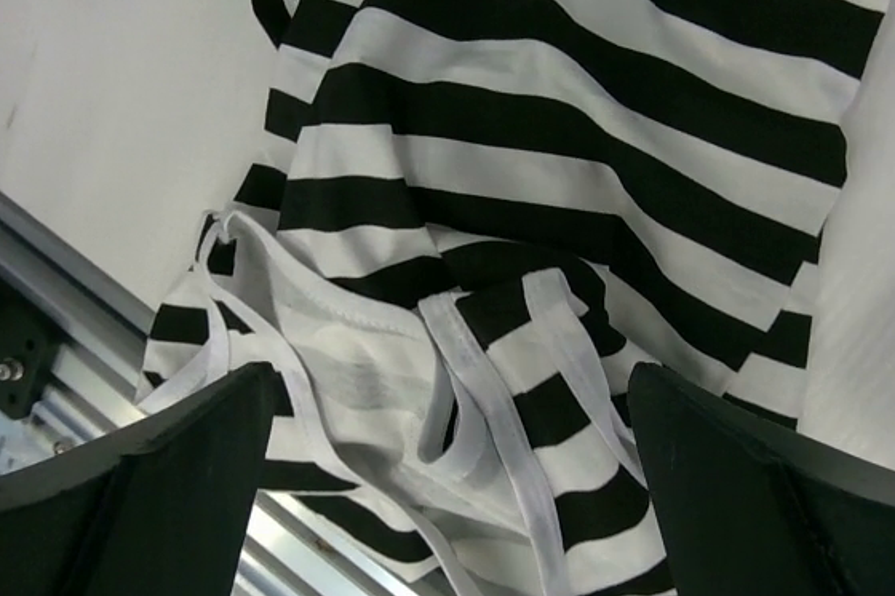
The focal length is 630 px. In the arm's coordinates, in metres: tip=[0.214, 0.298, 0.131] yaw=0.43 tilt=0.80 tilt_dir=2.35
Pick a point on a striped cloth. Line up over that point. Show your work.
Striped cloth: at (598, 98)
Spot straight below the gripper: (512, 334)
Error right in the image ≈ 0.022 m
Error up in the image ≈ 0.078 m
Image right, in the arm's axes = (cos(yaw), sin(yaw)) = (cos(0.43), sin(0.43)) = (0.909, 0.417)
Image up, in the arm's axes = (-sin(yaw), cos(yaw)) = (-0.417, 0.909)
Move = error right × image right + error up × image up = 0.022 × (0.909, 0.417) + 0.078 × (-0.417, 0.909) = (-0.013, 0.080) m
New position = tip + move = (0.214, 0.298) + (-0.013, 0.080) = (0.201, 0.378) m
Distance to move = √((-0.013)² + 0.080²) = 0.081 m
Already lined up (within 0.02 m)? 0.081 ≥ 0.02, so no
